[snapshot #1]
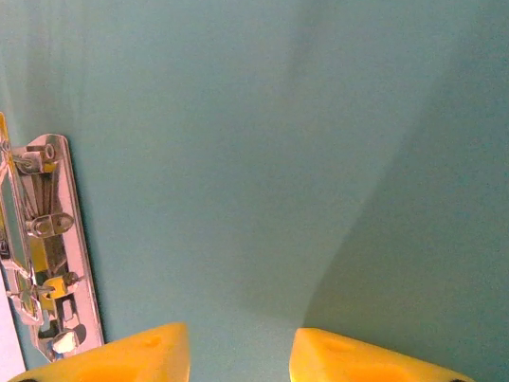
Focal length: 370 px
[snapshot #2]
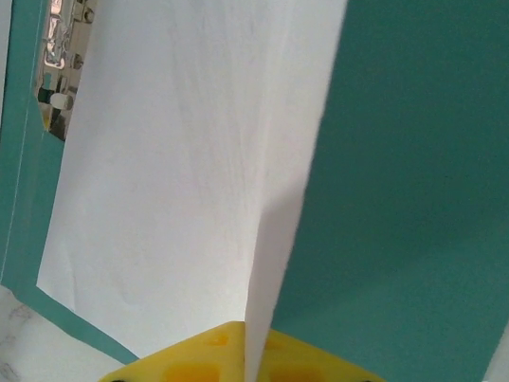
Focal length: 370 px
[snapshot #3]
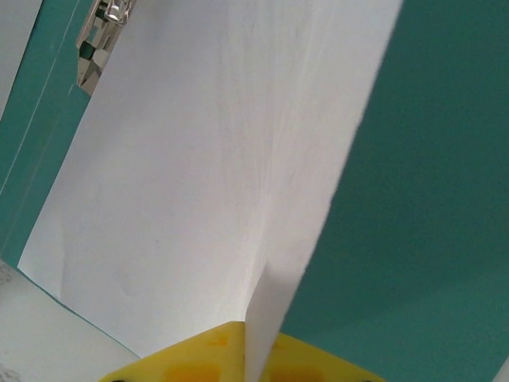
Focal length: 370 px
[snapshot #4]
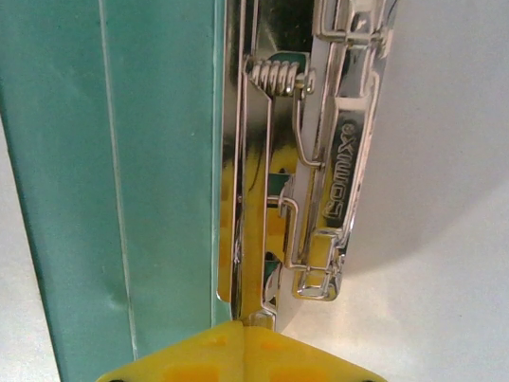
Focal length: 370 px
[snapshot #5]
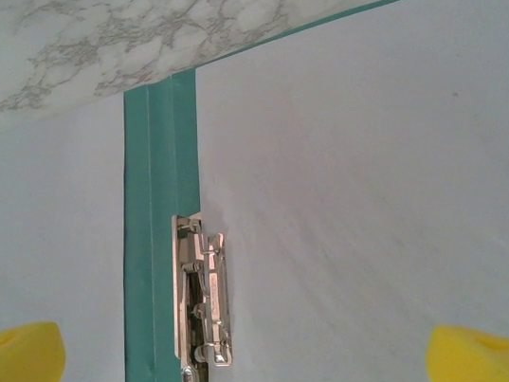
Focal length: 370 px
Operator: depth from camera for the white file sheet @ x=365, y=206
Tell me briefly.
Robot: 7.6 in.
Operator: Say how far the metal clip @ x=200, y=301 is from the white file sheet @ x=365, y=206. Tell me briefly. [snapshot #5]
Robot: Roughly 4.1 in in a straight line.
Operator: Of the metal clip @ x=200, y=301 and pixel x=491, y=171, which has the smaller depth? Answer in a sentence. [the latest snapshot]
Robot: Pixel x=491, y=171 is in front.
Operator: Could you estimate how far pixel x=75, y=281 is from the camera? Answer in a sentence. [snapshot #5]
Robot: Pixel x=75, y=281 sits about 9.6 in away.
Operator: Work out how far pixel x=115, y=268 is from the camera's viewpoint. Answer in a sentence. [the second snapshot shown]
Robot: It's about 7.6 in away.
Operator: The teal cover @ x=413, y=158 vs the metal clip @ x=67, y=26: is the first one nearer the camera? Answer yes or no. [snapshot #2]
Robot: yes
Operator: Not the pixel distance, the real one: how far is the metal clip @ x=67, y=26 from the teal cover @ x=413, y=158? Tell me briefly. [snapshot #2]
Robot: About 7.3 in apart.
